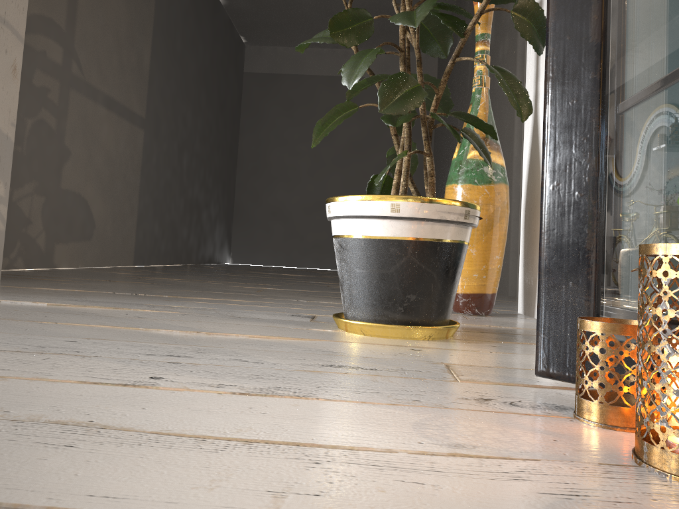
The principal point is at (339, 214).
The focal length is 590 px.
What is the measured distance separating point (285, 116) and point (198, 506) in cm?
777

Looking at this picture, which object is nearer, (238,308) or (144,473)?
(144,473)

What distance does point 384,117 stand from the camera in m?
1.32

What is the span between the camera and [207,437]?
1.67 ft

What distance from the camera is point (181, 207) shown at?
18.7 ft

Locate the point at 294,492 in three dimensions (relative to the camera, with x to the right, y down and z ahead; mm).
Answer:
(-31, 189, 399)

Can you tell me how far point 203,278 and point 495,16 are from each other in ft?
8.76

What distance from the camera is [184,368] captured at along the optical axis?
780 millimetres

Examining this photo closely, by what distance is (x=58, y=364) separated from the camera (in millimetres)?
761

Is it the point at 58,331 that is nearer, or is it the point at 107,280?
the point at 58,331

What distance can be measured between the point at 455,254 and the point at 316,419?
0.74 meters

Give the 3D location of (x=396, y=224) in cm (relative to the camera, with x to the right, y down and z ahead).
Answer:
(12, 2, 121)

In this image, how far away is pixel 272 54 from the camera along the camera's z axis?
26.4 ft

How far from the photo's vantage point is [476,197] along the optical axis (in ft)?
6.10

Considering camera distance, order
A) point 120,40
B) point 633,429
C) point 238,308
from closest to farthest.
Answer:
point 633,429 → point 238,308 → point 120,40

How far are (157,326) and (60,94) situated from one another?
8.86ft

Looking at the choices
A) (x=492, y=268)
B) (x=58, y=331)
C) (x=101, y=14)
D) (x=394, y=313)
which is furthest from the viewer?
(x=101, y=14)

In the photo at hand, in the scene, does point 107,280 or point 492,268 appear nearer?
point 492,268

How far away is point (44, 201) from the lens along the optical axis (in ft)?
10.8

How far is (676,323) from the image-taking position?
71cm

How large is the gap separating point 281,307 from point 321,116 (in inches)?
251

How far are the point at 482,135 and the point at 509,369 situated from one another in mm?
1108

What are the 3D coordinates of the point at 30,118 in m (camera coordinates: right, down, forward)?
(-1.64, -0.51, 3.13)
